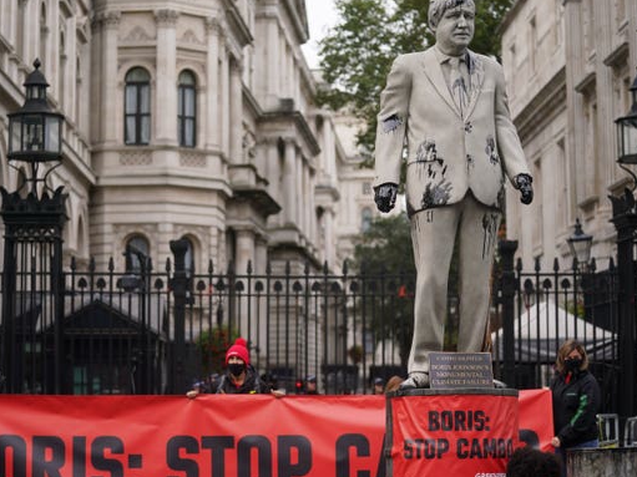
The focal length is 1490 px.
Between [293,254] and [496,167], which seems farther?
[293,254]

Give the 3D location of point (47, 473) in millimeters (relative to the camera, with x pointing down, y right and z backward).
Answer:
(1909, -2192, -12040)

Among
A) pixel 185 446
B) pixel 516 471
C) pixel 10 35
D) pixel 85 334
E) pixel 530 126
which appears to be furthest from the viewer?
pixel 530 126

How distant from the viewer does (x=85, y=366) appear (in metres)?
24.6

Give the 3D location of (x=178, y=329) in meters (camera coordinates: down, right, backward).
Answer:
(1.03, -1.58, -16.78)

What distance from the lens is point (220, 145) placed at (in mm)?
54434

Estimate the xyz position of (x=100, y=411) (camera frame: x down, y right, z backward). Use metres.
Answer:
(1.42, -1.78, -12.16)

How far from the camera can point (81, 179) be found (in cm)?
4875

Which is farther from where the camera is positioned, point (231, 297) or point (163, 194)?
point (163, 194)

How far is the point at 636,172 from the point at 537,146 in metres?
17.0

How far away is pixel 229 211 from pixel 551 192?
18068mm

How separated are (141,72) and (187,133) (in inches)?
111

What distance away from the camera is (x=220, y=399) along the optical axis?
40.1 ft

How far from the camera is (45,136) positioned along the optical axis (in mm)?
16543

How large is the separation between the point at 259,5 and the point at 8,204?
5787 cm

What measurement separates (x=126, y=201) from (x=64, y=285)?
1402 inches

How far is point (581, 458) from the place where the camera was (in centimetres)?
1011

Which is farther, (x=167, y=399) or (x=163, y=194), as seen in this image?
(x=163, y=194)

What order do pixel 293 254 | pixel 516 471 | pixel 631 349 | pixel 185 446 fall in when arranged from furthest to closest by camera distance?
pixel 293 254
pixel 631 349
pixel 185 446
pixel 516 471

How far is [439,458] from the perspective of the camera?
921 cm

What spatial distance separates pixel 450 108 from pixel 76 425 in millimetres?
4529

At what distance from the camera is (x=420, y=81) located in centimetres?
958

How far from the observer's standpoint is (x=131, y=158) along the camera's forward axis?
51736 mm
